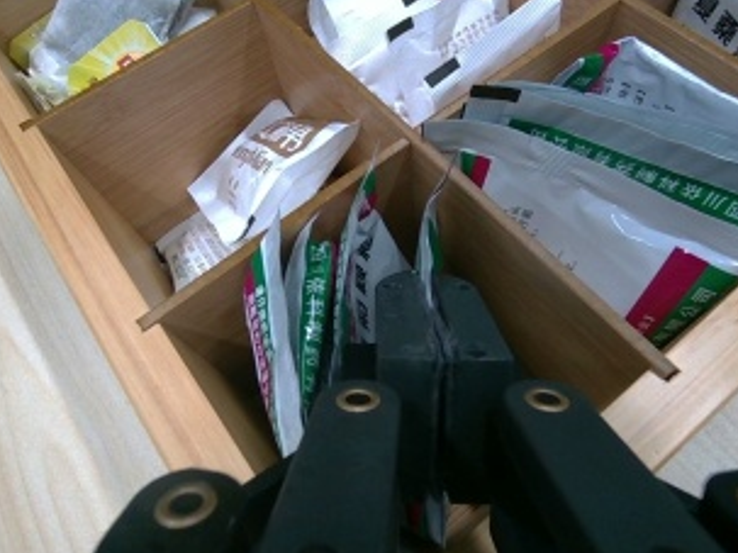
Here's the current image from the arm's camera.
Out of point (617, 98) and point (232, 412), the one further from the camera is point (617, 98).
Measured from the camera, point (683, 481) is 5.9 inches away.
The estimated distance from point (74, 505) to point (232, 412) is 3.7 inches.
Comparing how far point (74, 505) and point (425, 371) are from the camera, the nearer is point (425, 371).
Point (278, 237) appears at a camera distance of 4.2 inches.
From the lens, point (339, 166) is about 6.1 inches away.
